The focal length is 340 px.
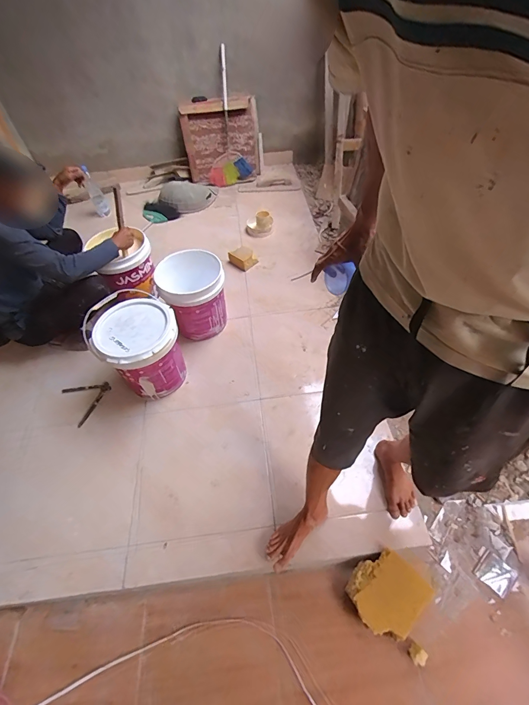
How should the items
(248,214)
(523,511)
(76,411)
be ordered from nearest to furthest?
(523,511) < (76,411) < (248,214)

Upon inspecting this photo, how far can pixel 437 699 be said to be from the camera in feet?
3.03

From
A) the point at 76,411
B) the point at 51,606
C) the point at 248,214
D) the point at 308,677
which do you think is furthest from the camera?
the point at 248,214

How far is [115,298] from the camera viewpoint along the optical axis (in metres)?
1.40

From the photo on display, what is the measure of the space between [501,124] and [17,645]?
1.58 metres

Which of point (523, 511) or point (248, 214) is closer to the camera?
point (523, 511)

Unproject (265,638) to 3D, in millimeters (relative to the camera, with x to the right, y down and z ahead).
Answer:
(4, 855, 1031)

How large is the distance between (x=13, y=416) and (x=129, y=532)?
0.77 meters

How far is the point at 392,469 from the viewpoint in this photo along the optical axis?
122.4 cm

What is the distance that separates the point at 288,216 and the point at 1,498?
85.12 inches

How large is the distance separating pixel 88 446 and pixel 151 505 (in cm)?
38.7

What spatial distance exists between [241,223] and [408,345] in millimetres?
2120

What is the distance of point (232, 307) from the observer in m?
1.83

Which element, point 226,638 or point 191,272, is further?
point 191,272

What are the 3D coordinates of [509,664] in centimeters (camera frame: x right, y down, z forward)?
(69.1, 87.7, 96.6)

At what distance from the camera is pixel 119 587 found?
3.577 feet

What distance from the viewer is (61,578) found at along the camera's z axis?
3.668 feet

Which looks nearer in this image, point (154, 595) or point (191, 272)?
point (154, 595)

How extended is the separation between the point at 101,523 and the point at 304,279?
1.51m

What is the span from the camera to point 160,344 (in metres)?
1.28

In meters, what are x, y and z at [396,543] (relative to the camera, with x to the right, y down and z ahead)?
(0.450, 0.649, 1.168)

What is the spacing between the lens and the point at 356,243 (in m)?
0.71

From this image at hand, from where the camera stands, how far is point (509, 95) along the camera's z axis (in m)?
0.21
